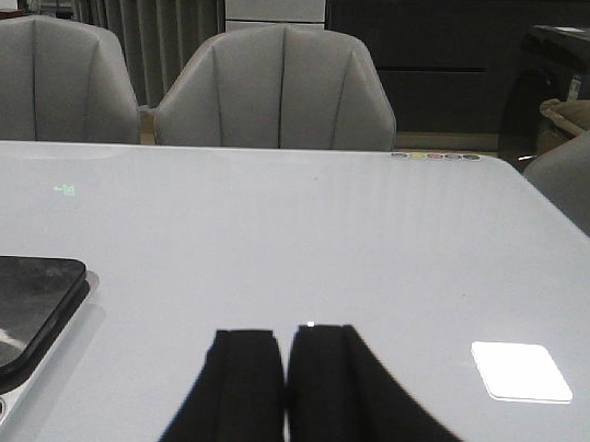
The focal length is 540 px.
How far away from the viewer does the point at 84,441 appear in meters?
0.323

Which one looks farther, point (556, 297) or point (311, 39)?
point (311, 39)

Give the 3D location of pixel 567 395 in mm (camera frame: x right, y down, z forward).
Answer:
(186, 120, 381)

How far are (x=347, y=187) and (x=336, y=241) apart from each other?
0.516 ft

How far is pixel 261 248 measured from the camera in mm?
559

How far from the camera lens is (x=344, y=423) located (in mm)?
88

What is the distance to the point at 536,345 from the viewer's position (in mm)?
431

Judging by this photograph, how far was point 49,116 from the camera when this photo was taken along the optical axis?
1.138m

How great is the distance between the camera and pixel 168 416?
345 mm

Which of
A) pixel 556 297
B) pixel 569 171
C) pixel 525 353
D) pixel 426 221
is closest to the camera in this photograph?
pixel 525 353

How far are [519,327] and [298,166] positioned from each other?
1.381 ft

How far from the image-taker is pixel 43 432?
32.8 centimetres

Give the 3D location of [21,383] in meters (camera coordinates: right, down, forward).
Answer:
(-0.171, 0.102, 0.333)

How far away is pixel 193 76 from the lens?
1089 millimetres

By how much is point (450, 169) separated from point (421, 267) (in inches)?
12.07

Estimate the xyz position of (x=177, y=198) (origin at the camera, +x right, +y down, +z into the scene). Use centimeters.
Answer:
(-14.8, -2.8, 67.5)

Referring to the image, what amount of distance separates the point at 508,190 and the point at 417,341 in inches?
14.96

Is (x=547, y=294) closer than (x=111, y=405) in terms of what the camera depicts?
No

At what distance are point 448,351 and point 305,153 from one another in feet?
1.609

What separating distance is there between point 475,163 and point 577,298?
36.1cm

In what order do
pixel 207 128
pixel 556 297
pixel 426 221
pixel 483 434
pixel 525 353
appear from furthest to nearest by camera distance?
pixel 207 128
pixel 426 221
pixel 556 297
pixel 525 353
pixel 483 434

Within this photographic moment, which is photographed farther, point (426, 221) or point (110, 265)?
point (426, 221)

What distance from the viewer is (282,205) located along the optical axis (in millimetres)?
664
